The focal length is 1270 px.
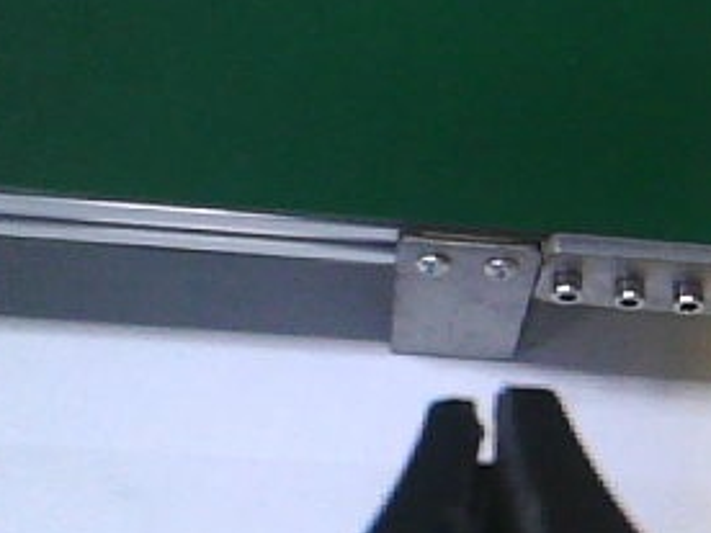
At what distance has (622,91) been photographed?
11.75 inches

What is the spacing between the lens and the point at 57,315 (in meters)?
0.348

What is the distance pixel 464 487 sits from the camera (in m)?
0.096

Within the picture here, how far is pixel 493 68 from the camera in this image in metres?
0.300

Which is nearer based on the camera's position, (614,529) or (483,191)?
(614,529)

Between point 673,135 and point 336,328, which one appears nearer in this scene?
point 673,135

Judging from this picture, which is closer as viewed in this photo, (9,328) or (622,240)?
(622,240)

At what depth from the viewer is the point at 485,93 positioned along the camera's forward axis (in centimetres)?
29.7

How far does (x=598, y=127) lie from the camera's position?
0.294m

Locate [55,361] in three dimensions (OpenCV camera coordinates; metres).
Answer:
(-0.077, 0.024, 0.344)

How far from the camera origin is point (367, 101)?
296 mm

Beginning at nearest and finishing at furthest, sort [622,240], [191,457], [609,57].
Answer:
[622,240], [609,57], [191,457]

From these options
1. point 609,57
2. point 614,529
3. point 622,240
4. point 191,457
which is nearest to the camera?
point 614,529

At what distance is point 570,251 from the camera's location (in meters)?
0.280

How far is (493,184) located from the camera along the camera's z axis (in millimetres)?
287

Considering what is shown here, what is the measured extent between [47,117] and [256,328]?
3.33 inches

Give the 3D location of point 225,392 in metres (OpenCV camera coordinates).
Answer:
(-0.033, 0.032, 0.340)

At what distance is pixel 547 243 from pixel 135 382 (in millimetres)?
120

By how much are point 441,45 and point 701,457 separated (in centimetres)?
12.8

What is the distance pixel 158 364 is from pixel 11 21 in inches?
3.78

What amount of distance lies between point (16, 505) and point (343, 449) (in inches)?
3.14

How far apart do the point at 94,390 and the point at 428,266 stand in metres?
0.101

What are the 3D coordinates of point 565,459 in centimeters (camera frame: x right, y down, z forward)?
(1.6, 1.5, 9.9)
